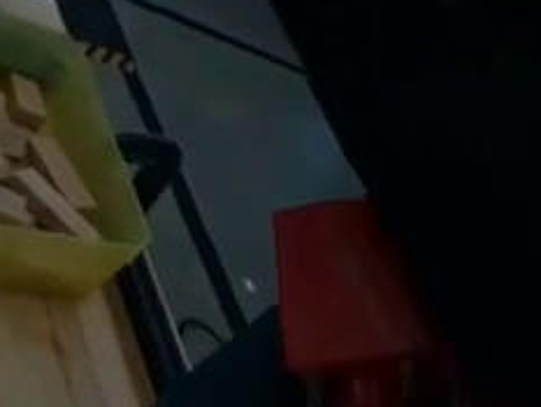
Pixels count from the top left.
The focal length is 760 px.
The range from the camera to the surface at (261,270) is 2371 mm.
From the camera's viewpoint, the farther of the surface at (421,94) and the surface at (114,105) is the surface at (114,105).
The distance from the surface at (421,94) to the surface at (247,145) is 2875 mm.
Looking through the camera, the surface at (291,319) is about 85 mm away.
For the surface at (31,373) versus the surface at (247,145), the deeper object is the surface at (247,145).
